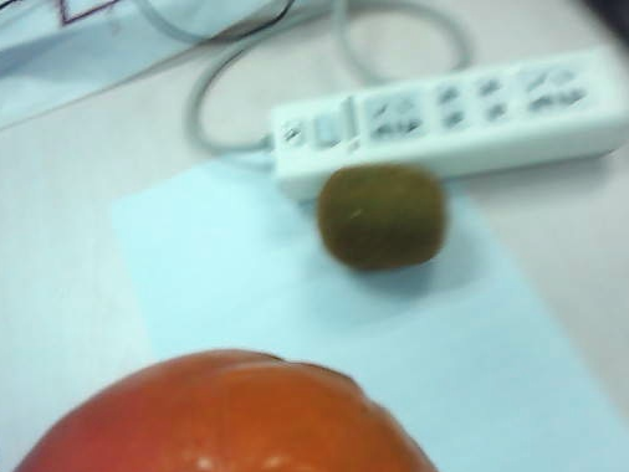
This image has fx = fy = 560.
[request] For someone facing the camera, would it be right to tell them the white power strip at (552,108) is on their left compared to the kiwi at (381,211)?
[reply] yes
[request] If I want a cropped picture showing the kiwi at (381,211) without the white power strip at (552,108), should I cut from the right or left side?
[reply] right
